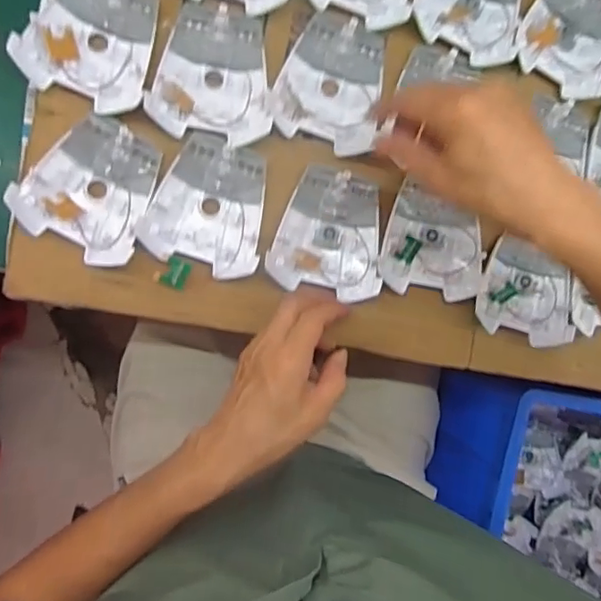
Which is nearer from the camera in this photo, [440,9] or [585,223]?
[585,223]

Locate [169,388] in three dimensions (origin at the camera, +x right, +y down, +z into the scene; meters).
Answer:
(-0.151, 0.101, 0.651)

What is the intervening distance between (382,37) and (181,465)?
40.0 cm

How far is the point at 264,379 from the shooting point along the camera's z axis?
16.13 inches

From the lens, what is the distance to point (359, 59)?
50.4 cm

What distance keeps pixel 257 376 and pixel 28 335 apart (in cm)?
89.6

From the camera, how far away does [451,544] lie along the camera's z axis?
0.39 m

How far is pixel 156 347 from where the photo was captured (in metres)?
0.65

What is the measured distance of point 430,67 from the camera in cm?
50.8

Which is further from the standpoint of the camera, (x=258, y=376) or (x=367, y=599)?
(x=258, y=376)

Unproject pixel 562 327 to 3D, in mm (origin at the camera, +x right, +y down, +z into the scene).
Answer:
(246, 26, 531)

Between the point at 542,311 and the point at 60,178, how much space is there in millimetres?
445

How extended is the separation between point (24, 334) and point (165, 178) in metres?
0.82

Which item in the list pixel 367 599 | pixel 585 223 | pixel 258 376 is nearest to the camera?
pixel 367 599

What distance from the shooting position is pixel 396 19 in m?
0.49

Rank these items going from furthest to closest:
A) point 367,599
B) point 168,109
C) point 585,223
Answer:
point 168,109 → point 585,223 → point 367,599

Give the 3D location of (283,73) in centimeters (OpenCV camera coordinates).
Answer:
(-1.5, -19.2, 47.9)

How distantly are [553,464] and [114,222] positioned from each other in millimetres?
707

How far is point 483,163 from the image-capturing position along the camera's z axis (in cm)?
34.4

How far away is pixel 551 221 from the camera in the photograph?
0.35m

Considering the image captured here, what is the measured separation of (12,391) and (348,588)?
1013 millimetres

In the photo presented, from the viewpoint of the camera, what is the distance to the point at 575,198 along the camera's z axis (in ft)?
1.15
